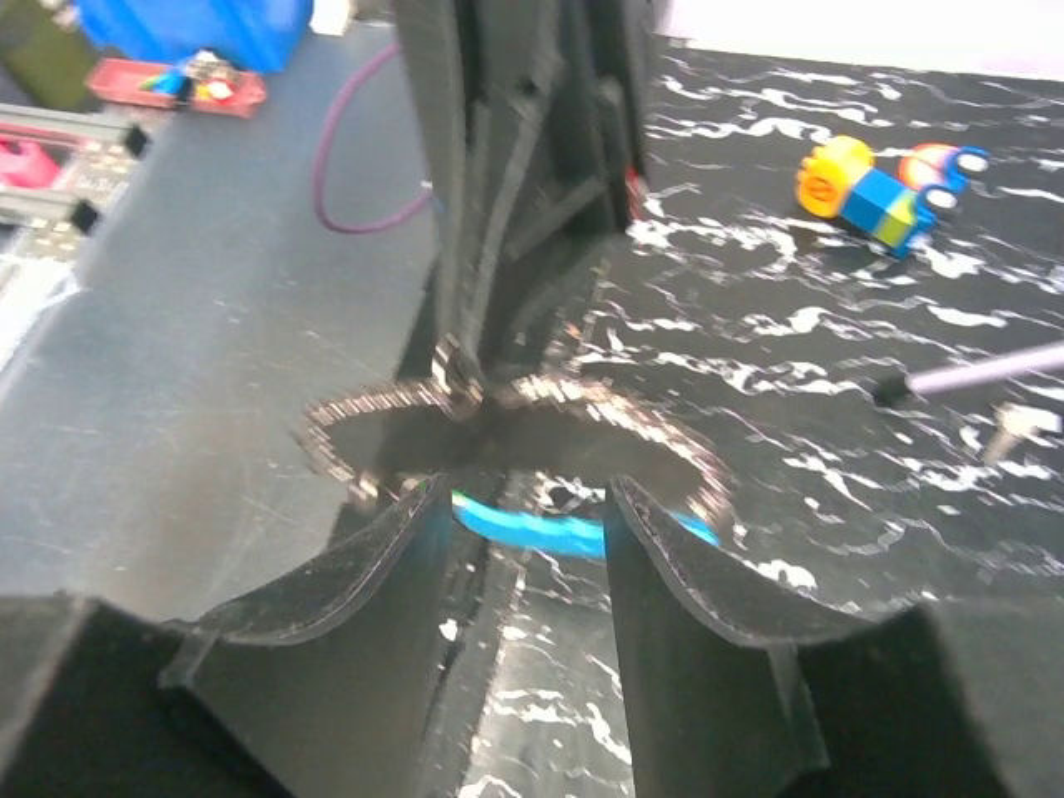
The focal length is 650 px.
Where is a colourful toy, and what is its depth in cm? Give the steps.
Pixel: (840, 183)
Opposite edges: (801, 170), (936, 220)
Span in pixels = sqrt((936 - 801)^2 + (220 - 170)^2) = 144 px
Physical span ≈ 11.6 cm
Depth = focal length * physical span / span in pixels = 650 * 11.6 / 144 = 52.4 cm
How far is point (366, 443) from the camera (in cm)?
21.6
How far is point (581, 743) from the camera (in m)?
0.43
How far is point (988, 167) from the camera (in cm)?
58.9
